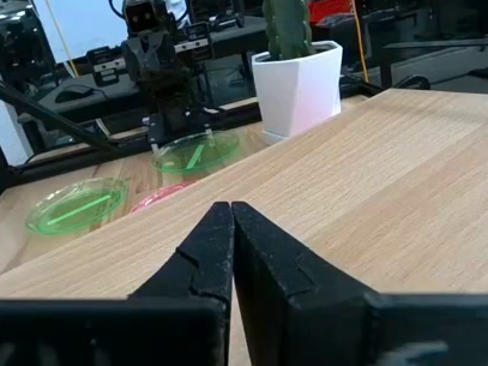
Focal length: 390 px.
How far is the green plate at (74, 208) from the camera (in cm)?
58.3
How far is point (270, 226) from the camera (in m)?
0.09
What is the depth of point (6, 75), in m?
3.67
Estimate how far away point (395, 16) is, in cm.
239.1
